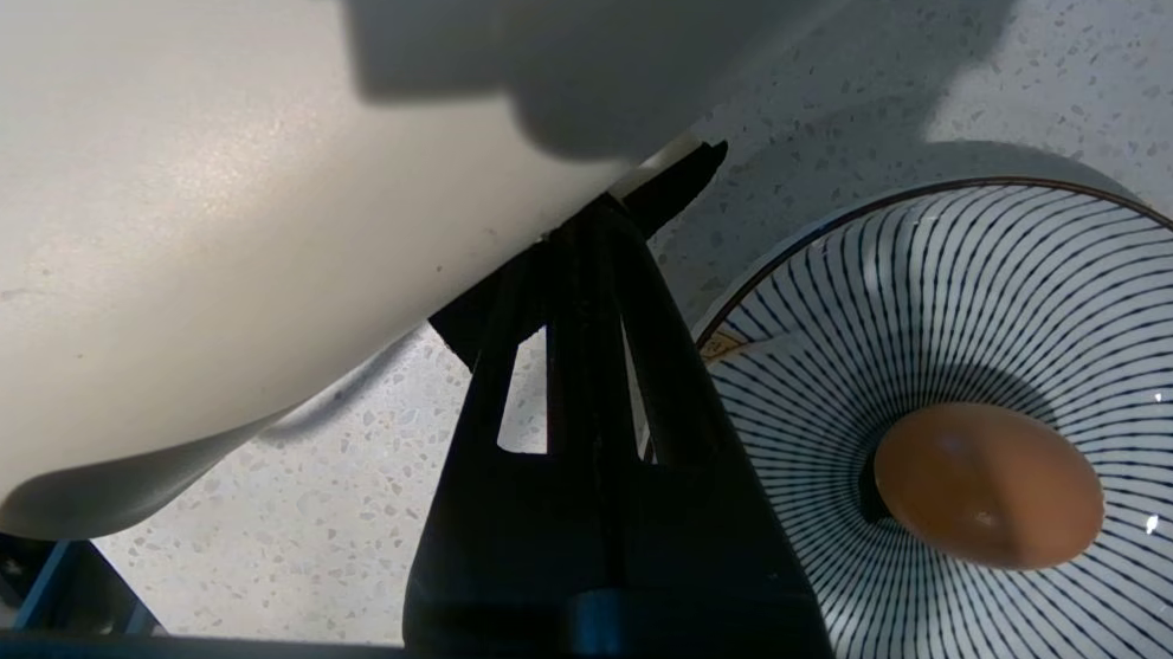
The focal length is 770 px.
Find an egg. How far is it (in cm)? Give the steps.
Pixel: (988, 483)
Edge pixels: (965, 559), (1014, 412)
Size in pixels = sqrt((1014 - 965)**2 + (559 - 412)**2) = 155 px
Physical size ~ 4.0 cm
Depth = focal length * physical size / size in pixels = 770 * 4.0 / 155 = 19.9 cm
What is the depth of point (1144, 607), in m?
0.23
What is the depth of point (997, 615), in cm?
23.6
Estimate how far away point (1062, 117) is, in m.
0.22
